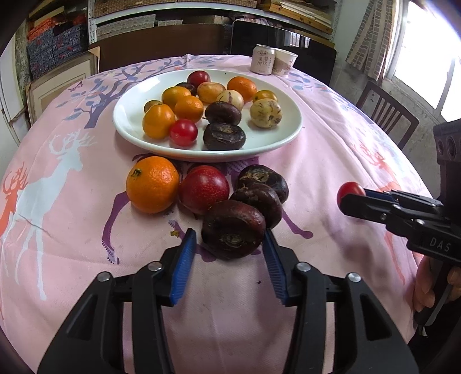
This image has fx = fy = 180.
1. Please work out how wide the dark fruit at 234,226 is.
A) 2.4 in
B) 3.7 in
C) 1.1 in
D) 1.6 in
D)
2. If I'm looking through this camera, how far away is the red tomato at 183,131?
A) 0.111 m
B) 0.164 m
B)
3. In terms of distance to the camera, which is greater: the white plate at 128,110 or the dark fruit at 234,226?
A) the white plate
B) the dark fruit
A)
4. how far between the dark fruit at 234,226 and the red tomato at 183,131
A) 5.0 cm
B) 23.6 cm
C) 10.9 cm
C)
